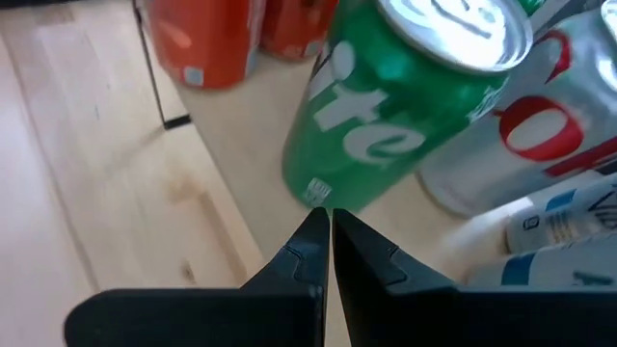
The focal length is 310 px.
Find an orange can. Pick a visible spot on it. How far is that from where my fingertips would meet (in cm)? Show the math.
Where the fingertips would meet: at (337, 224), depth ≈ 10.9 cm
Orange can: at (204, 30), depth ≈ 15.6 cm
Forward = object depth - fingertip depth = 15.6 - 10.9 = 4.7 cm
Right of the fingertips ≈ -6.2 cm
Down from the fingertips ≈ -8.9 cm
Straight-line distance = sqrt(forward^2 + right^2 + down^2) = sqrt(4.7^2 + (-6.2)^2 + (-8.9)^2) = 11.8 cm
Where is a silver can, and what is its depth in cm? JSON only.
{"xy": [576, 216], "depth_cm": 16.4}
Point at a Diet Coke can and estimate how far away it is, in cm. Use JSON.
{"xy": [545, 139], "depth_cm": 13.7}
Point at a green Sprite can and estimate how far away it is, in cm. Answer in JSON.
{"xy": [416, 61], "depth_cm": 8.8}
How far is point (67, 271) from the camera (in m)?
0.263
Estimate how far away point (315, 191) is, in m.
0.159
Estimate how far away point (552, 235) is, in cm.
17.3
